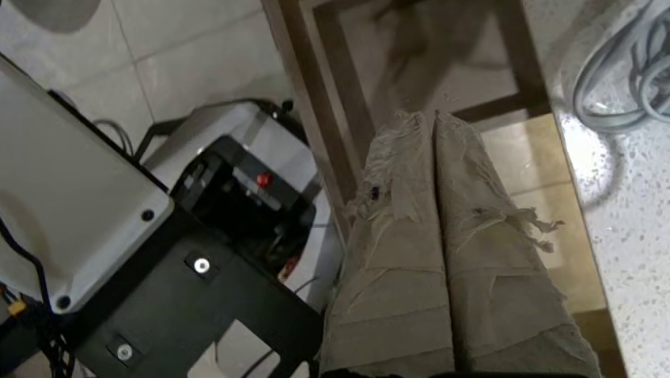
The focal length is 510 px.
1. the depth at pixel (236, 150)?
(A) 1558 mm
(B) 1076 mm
B
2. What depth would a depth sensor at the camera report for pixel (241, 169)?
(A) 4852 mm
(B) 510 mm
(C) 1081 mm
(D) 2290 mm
C
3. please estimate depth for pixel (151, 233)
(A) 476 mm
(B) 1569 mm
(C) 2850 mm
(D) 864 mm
A
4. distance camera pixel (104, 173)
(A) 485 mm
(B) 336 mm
A
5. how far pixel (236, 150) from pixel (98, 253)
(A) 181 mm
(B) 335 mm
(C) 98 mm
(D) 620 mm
D
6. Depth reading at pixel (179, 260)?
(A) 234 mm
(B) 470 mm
B
